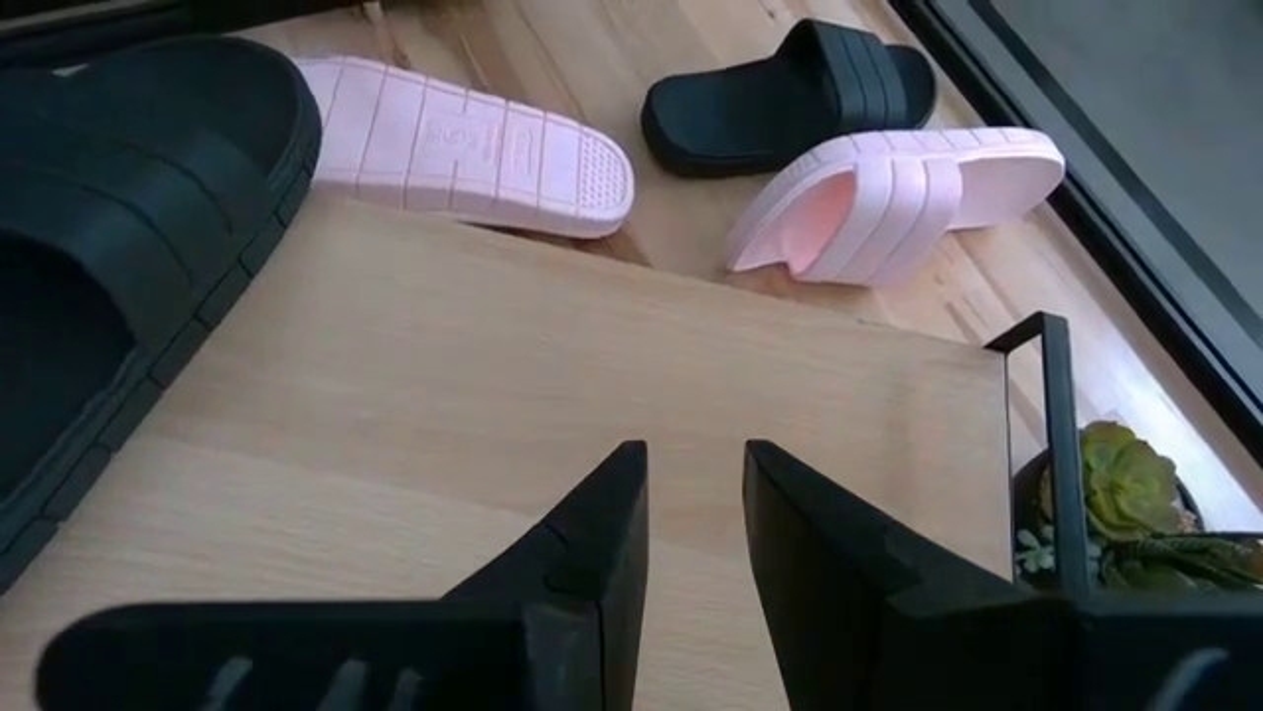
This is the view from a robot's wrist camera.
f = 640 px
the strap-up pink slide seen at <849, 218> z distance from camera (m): 0.377
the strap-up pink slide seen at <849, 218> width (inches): 3.9
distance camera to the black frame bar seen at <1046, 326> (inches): 9.4
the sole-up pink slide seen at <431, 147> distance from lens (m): 0.378
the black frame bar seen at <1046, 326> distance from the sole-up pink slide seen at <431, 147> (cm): 33.1
